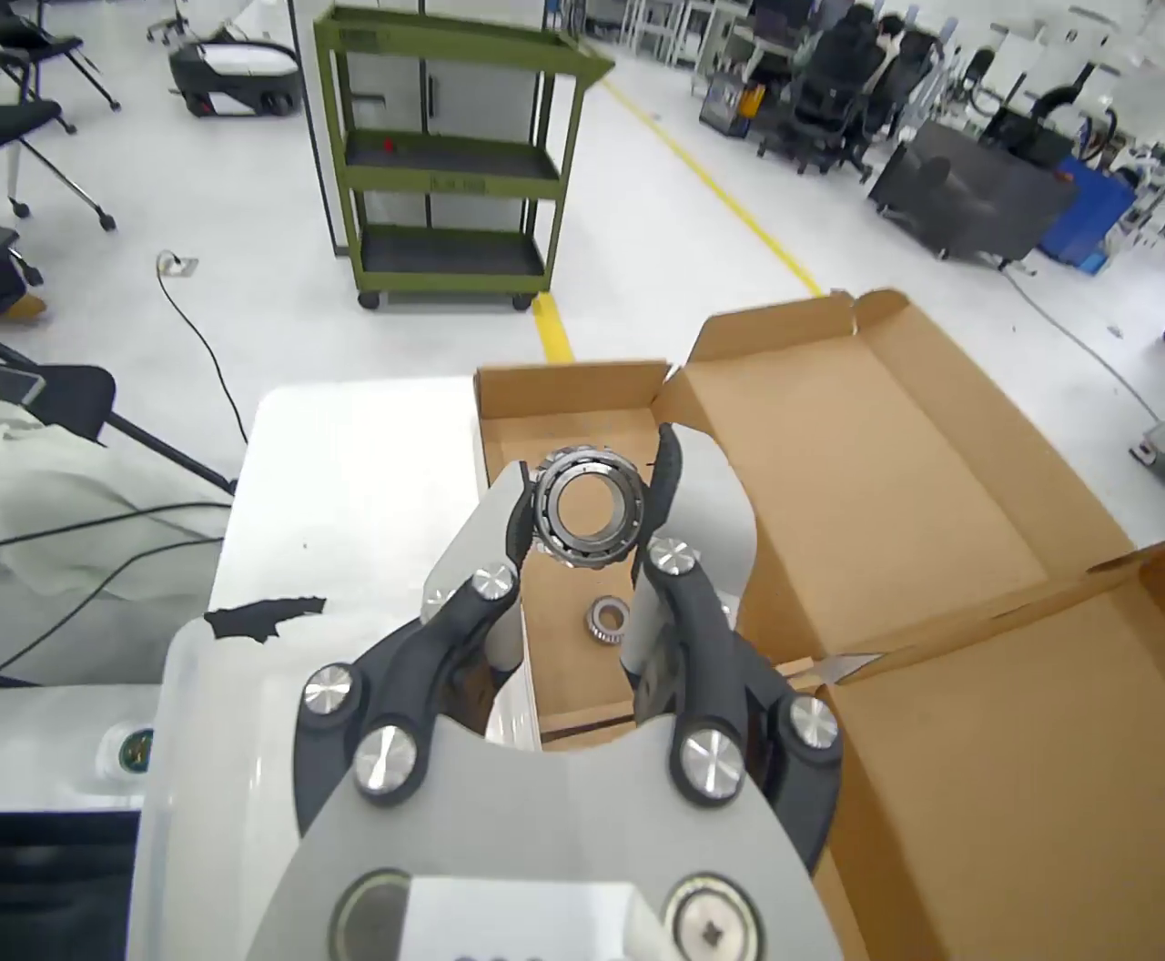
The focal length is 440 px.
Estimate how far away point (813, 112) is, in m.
2.592
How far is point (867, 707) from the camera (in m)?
0.265
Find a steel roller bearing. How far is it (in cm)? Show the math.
Location: (608, 545)
Opposite edges: (588, 446), (588, 567)
Apparent size = 567 - 446 = 121 px
Physical size ≈ 3.3 cm
Distance = focal length × physical size / apparent size = 440 × 3.3 / 121 = 12.0 cm
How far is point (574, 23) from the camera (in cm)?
402.5
